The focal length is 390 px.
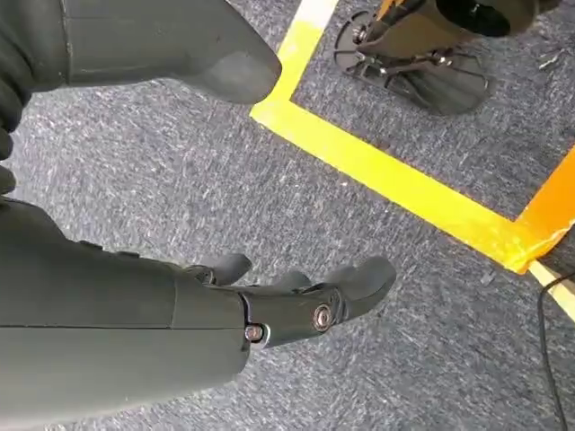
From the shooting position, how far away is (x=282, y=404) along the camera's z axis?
0.687m

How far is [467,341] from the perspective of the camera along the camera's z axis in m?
0.558

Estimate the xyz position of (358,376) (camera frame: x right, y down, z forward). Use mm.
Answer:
(114, 262, 627)

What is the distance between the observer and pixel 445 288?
0.563 m

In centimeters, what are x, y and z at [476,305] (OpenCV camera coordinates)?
(26.9, 12.8, 54.8)

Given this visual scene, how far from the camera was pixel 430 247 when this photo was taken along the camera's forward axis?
565 millimetres

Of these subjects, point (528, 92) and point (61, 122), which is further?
point (61, 122)

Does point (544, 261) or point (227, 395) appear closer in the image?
point (544, 261)

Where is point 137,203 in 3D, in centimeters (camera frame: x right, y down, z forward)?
(-29.6, -2.4, 77.1)

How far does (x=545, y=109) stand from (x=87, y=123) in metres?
0.811

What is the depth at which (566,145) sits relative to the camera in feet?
1.604

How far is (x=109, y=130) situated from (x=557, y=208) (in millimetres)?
781

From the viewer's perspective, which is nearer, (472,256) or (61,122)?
(472,256)

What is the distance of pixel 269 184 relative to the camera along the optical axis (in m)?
0.656

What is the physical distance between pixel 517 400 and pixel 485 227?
0.814 feet

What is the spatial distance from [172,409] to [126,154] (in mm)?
524

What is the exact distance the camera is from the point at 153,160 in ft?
2.448

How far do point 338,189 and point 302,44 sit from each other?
0.776 ft

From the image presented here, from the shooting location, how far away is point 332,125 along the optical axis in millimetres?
604

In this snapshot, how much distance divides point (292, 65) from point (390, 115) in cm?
17.9

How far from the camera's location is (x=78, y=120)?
81.4 centimetres
